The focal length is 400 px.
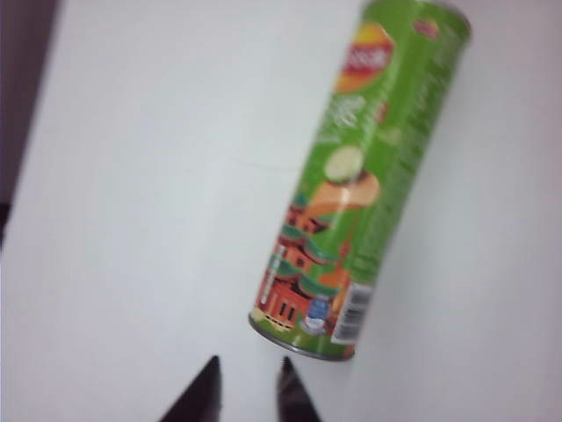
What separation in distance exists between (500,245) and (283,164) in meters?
0.158

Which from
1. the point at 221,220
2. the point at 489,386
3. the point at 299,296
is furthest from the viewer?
the point at 221,220

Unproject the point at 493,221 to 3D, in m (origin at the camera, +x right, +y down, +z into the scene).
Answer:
(0.135, 0.006, 0.263)

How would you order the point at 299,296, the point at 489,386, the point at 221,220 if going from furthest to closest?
the point at 221,220 > the point at 489,386 > the point at 299,296

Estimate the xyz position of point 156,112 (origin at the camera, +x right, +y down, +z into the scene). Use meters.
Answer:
(-0.108, -0.082, 0.329)

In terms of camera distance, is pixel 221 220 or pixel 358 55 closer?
pixel 358 55

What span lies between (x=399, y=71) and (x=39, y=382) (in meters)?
0.359

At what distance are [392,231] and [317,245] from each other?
47mm

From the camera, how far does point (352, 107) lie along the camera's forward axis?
0.736 ft

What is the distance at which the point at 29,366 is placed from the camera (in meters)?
0.332

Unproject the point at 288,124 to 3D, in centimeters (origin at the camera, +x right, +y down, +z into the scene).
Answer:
(0.0, -6.7, 30.2)

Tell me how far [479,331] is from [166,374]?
8.88 inches

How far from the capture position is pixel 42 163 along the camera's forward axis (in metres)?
0.348

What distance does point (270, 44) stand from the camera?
1.028 feet

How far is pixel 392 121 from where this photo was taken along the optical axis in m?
0.217

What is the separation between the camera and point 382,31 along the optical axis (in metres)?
0.225

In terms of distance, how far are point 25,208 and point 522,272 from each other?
0.390m

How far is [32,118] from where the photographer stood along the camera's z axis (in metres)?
0.743

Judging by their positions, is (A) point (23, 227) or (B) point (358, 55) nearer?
(B) point (358, 55)

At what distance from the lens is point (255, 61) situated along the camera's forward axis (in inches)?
12.39

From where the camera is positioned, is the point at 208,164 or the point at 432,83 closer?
the point at 432,83

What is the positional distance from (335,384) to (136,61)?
0.985ft

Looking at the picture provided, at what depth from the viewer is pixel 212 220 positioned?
30.8 centimetres
